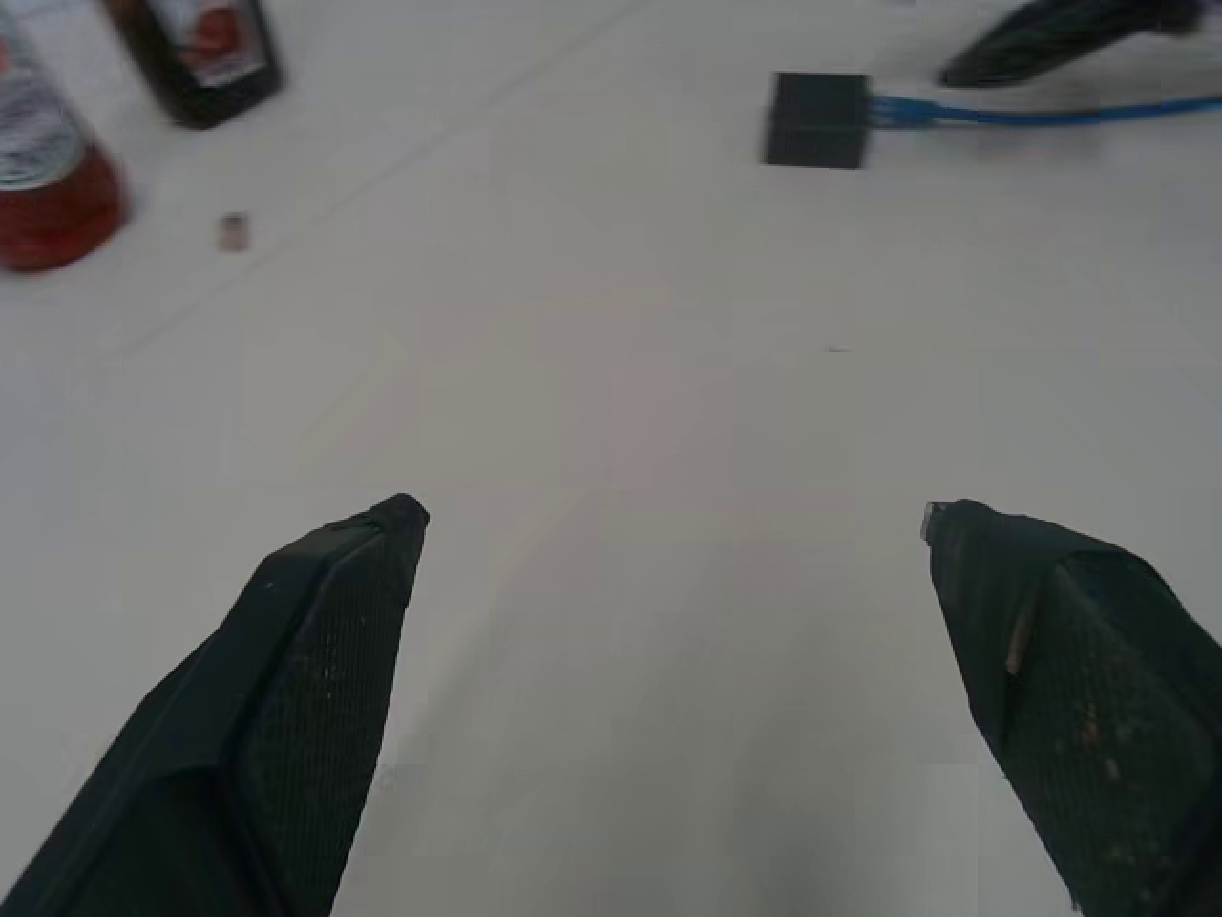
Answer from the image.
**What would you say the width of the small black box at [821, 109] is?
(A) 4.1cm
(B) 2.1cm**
(A)

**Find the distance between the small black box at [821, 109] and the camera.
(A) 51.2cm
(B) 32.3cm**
(B)

